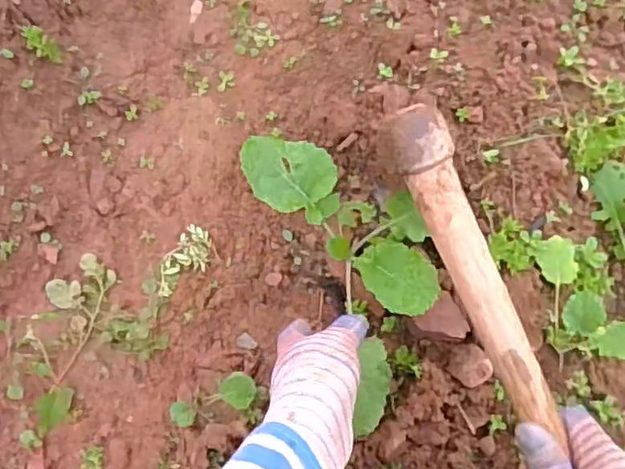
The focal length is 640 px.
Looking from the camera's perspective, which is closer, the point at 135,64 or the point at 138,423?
the point at 138,423

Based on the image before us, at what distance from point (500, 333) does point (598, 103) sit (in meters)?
0.362

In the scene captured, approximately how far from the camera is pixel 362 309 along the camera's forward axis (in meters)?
0.602

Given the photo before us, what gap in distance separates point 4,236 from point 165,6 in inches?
13.86

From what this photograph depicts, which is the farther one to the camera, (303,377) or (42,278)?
(42,278)

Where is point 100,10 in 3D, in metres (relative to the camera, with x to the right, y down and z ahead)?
(-0.256, -0.271, 0.775)

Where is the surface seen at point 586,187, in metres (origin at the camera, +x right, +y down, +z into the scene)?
(0.263, -0.045, 0.616)

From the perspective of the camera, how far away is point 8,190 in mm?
698

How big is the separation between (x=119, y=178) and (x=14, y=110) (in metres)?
0.131

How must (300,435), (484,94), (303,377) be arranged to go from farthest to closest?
(484,94) → (303,377) → (300,435)

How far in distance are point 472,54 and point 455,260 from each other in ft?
1.105

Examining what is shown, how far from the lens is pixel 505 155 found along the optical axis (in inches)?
23.22

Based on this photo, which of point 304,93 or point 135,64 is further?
point 135,64

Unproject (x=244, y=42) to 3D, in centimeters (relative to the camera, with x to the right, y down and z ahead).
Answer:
(-8.5, -24.0, 80.1)

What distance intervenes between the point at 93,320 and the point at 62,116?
239 millimetres

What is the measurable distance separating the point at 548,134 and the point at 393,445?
0.319 m

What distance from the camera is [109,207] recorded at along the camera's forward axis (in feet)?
2.415

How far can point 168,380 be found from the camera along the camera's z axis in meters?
0.631

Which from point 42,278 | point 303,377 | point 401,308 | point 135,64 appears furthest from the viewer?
point 135,64

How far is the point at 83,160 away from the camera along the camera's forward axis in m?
0.740

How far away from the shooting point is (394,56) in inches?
26.37

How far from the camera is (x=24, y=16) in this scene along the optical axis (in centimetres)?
71.6

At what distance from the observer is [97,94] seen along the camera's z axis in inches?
29.83
